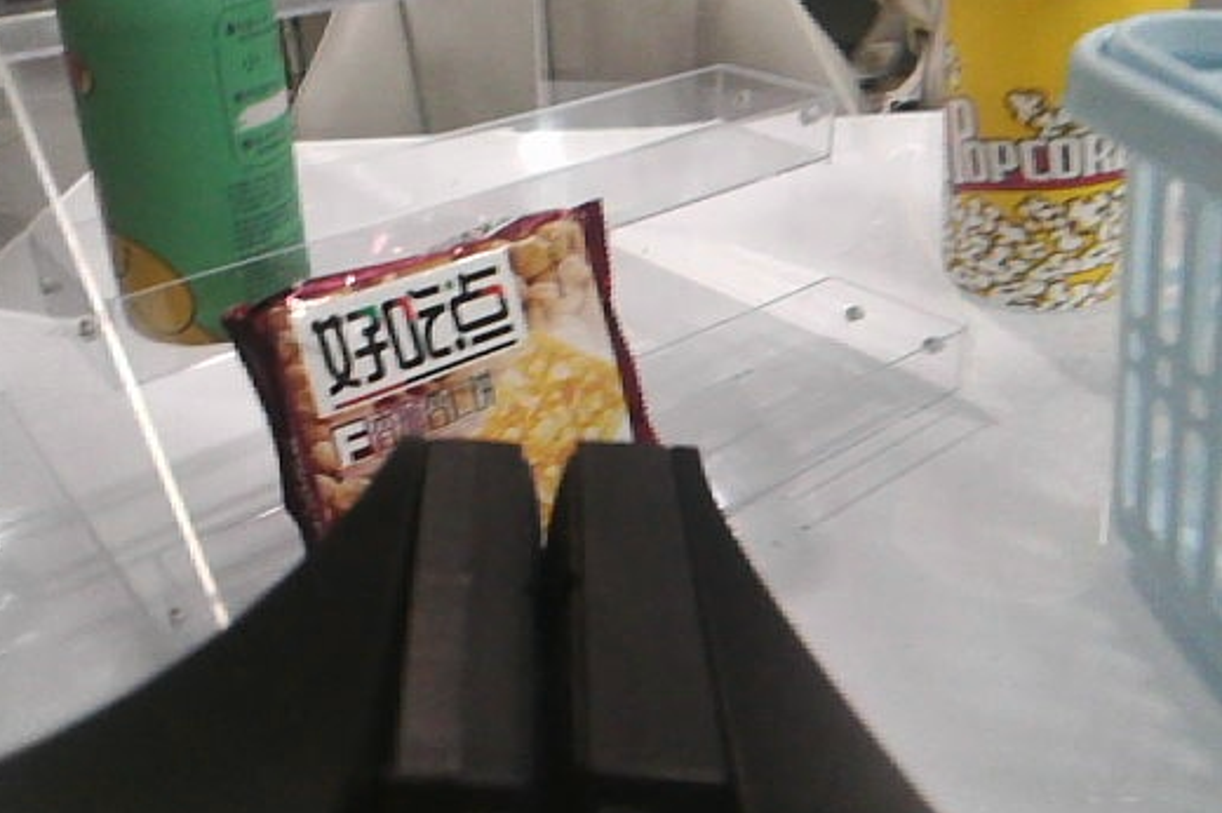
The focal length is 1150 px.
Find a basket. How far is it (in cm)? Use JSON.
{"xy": [1192, 90], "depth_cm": 30.7}
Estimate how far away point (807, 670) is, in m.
0.08
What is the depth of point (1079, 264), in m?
0.58
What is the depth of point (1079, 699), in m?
0.36
